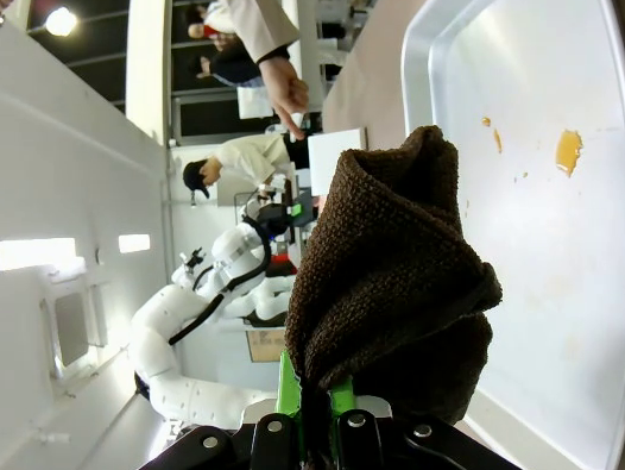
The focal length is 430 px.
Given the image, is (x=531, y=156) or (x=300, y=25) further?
(x=300, y=25)

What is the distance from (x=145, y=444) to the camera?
12.651 ft

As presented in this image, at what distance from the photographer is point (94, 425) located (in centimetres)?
291.1

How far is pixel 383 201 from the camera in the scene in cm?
11.4

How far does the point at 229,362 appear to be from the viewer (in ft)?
16.633

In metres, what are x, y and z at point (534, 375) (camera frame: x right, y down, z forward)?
(0.157, 0.098, 0.267)

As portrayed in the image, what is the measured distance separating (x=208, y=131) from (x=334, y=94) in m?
5.376

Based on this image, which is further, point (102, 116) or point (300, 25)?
point (102, 116)

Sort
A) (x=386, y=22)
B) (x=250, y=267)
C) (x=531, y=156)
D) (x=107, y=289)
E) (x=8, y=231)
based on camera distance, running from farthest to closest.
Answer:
(x=107, y=289) > (x=8, y=231) > (x=250, y=267) > (x=386, y=22) > (x=531, y=156)

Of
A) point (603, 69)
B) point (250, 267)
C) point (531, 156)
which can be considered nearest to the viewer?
point (603, 69)

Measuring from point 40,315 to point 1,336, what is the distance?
1.577ft

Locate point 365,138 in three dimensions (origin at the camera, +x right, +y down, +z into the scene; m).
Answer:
(0.090, -0.163, 0.720)

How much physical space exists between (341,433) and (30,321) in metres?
2.891

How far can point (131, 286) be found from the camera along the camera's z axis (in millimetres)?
4210

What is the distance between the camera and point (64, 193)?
115.79 inches

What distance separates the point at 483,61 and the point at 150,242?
16.660 feet

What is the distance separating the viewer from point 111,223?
3833mm

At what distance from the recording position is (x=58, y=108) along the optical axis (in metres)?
2.861

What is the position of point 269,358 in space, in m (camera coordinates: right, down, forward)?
(-0.348, 0.998, 3.400)

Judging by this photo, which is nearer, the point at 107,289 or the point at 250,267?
the point at 250,267

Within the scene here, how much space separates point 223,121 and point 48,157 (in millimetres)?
3554

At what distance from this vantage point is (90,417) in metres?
2.882

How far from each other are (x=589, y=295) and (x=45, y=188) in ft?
10.556
